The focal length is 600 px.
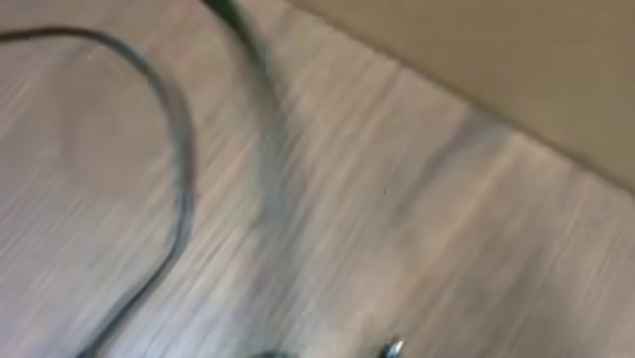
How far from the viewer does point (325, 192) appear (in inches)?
12.48

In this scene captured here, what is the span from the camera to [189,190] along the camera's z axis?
31.8 centimetres

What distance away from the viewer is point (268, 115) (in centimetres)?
33.1

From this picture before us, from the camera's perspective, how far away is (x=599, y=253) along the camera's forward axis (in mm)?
304

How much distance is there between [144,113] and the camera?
33.2 centimetres

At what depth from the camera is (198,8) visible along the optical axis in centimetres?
35.2

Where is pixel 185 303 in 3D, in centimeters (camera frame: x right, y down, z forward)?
(-6.3, 6.1, 30.1)

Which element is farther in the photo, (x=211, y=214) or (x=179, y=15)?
(x=179, y=15)

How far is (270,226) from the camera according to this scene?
31.2 centimetres

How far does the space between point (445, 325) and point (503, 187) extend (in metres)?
0.081

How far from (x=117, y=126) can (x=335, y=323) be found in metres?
0.155

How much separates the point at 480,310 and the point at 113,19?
0.845 ft

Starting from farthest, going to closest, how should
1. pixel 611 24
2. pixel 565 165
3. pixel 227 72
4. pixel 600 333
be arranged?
1. pixel 227 72
2. pixel 565 165
3. pixel 600 333
4. pixel 611 24

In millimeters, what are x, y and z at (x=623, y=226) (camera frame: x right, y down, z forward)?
(165, 26, 308)

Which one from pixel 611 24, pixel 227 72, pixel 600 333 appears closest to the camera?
pixel 611 24

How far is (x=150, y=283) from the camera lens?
30.4 centimetres

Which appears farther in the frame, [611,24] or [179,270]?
[179,270]

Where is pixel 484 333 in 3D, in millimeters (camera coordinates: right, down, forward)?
(84, 77, 293)

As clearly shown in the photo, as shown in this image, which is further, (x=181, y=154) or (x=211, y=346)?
(x=181, y=154)

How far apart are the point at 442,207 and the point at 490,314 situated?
6.0cm

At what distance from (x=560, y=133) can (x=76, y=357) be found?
261mm

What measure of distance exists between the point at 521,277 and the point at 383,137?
0.341 feet

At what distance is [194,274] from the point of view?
305 mm
